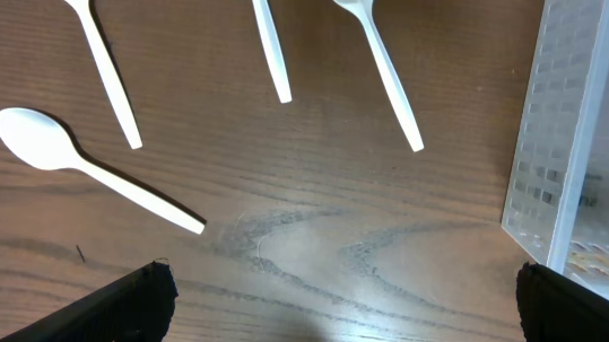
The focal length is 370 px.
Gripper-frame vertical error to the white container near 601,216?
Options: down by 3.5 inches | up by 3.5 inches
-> down by 3.5 inches
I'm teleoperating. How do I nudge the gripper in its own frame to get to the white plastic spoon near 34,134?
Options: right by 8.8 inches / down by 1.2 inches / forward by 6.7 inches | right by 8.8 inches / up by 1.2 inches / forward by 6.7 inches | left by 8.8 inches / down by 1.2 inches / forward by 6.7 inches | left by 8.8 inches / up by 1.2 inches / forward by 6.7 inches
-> left by 8.8 inches / down by 1.2 inches / forward by 6.7 inches
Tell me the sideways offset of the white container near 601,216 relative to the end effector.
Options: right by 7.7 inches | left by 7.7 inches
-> right by 7.7 inches
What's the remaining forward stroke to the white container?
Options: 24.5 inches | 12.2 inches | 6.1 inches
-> 6.1 inches
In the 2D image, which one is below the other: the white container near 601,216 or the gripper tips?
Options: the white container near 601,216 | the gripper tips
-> the gripper tips
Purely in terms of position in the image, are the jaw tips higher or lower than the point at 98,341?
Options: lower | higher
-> higher
